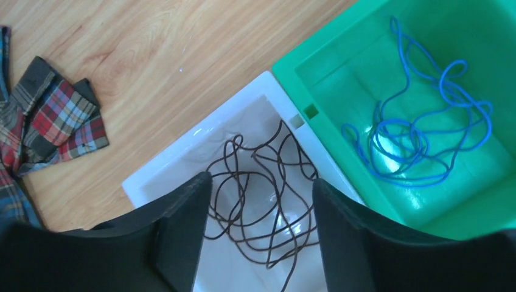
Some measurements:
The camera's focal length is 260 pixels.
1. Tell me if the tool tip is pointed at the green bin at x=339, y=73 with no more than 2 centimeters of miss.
no
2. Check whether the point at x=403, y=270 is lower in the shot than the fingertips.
yes
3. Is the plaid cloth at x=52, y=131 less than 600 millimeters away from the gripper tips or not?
yes
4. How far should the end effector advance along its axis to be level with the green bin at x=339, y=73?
105 millimeters
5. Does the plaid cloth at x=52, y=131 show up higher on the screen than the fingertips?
yes
